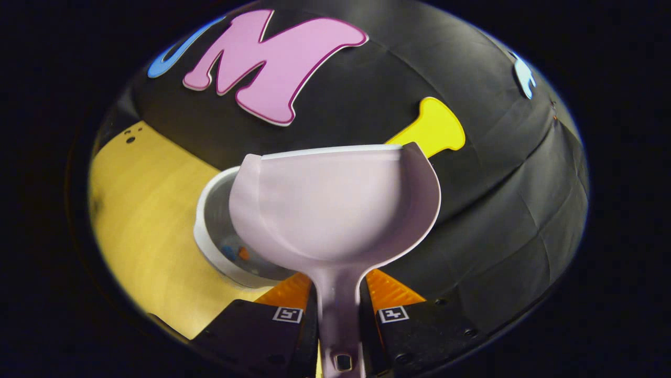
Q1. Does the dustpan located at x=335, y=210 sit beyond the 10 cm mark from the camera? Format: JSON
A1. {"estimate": true}

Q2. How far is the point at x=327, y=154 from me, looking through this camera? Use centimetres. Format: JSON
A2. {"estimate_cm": 18.8}

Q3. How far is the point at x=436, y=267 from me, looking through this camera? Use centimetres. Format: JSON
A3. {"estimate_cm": 49.3}

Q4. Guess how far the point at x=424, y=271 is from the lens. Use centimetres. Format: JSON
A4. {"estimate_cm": 51.2}

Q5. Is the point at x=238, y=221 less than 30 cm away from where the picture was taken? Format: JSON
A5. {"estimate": true}

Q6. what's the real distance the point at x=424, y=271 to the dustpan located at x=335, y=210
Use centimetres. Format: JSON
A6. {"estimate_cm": 57.3}

